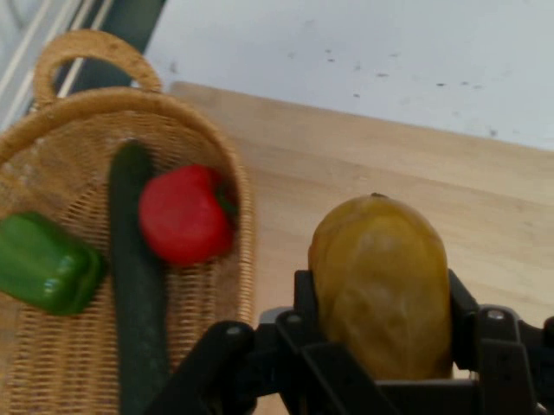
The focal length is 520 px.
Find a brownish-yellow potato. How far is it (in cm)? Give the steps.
Position in the image: (377, 258)
Edge pixels: (317, 293), (447, 283)
Apparent span = √((447 − 317)² + (293 − 283)²) = 130 px
True span ≈ 3.8 cm
Depth = focal length × true span ÷ apparent span = 520 × 3.8 ÷ 130 = 15.2 cm
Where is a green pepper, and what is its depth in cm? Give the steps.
Position in the image: (53, 271)
Edge pixels: (24, 301), (62, 228)
Apparent span = √((62 − 24)² + (301 − 228)²) = 82 px
True span ≈ 5.9 cm
Depth = focal length × true span ÷ apparent span = 520 × 5.9 ÷ 82 = 37.4 cm
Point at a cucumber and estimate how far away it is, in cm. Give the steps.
Position in the image: (137, 270)
Edge pixels: (113, 279), (163, 276)
Apparent span = √((163 − 113)² + (279 − 276)²) = 50 px
True span ≈ 3.6 cm
Depth = focal length × true span ÷ apparent span = 520 × 3.6 ÷ 50 = 37.4 cm
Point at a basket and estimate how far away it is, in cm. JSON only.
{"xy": [58, 360], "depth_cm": 42.1}
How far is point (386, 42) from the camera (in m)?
0.475
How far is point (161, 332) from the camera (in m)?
0.367
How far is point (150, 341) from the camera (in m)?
0.358
